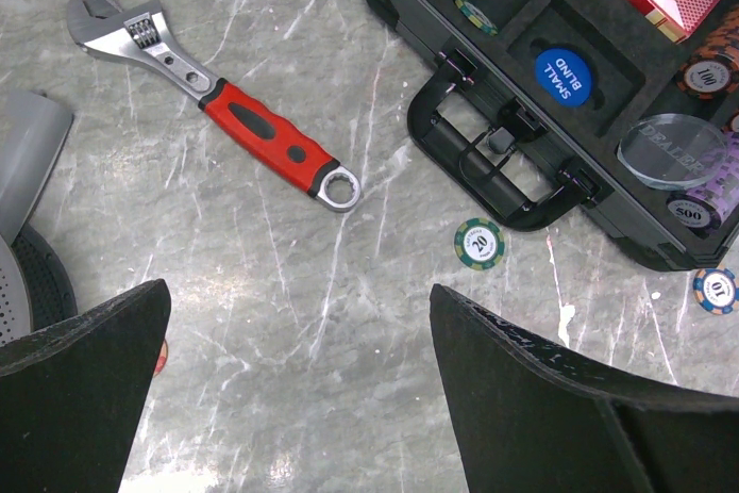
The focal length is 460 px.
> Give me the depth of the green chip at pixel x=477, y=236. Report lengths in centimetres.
35.3 cm.
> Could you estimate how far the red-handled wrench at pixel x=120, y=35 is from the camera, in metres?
0.331 m.
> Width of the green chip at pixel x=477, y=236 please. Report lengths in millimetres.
40 mm.
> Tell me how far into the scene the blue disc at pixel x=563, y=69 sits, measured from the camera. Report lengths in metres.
0.344 m.
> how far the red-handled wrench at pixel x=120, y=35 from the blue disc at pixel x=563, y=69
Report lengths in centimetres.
33.0 cm.
